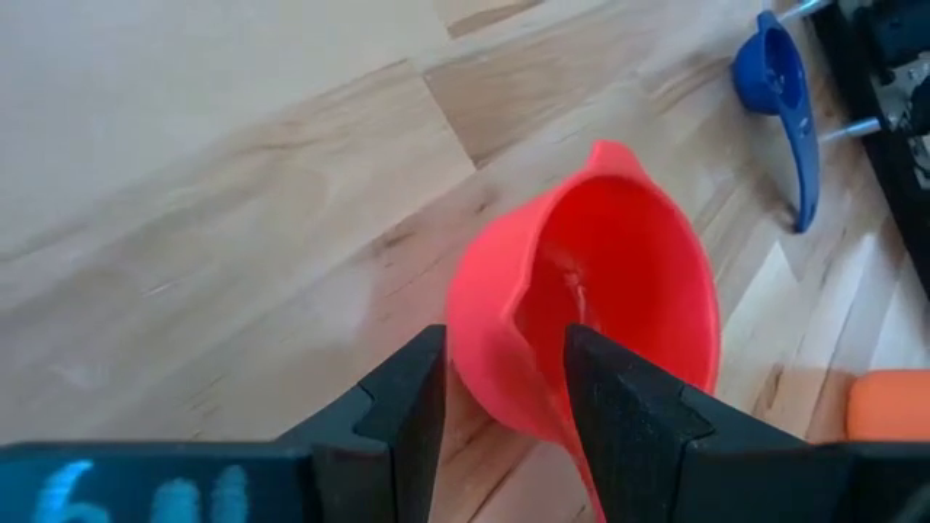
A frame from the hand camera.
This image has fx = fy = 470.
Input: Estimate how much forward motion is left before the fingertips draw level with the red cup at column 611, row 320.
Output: 5.3 cm or so.
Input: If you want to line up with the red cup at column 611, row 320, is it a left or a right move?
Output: It's right for the red cup at column 611, row 320.
